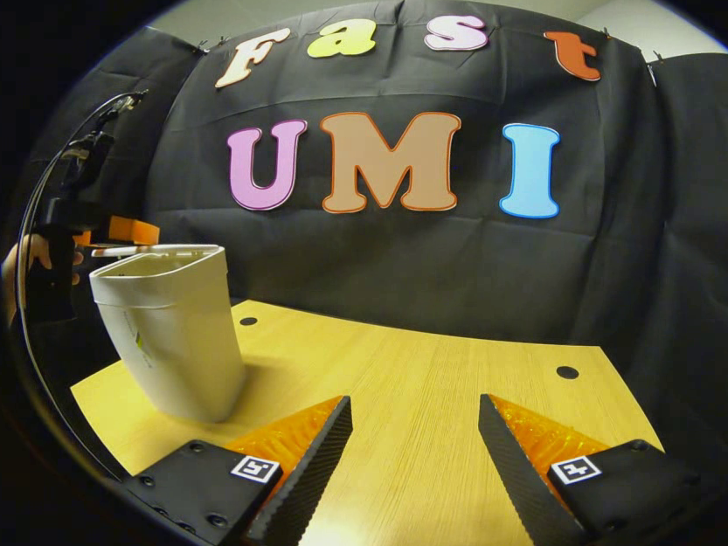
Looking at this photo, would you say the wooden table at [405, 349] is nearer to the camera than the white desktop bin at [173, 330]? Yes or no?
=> No
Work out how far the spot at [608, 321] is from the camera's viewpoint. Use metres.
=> 0.55
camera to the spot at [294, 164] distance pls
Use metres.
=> 0.68
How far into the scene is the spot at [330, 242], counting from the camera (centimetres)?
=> 71
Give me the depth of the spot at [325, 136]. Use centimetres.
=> 65
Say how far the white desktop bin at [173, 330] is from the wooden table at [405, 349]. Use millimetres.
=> 418
